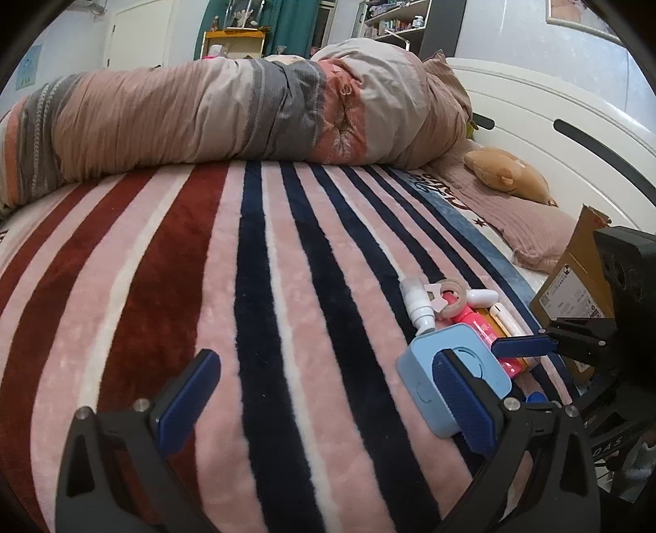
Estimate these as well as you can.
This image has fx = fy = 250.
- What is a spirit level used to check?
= It is used to check whether a surface is perfectly horizontal or vertical.
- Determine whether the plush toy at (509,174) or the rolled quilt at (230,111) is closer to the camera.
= rolled quilt
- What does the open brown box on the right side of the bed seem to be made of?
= It seems to be made of cardboard.
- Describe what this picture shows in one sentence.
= A gripper with blue-padded black jaws reaches over a striped bed with folded bedding across it, a pillow, and a cluster of small items and a brown box on the right.
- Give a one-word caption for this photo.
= Bedroom
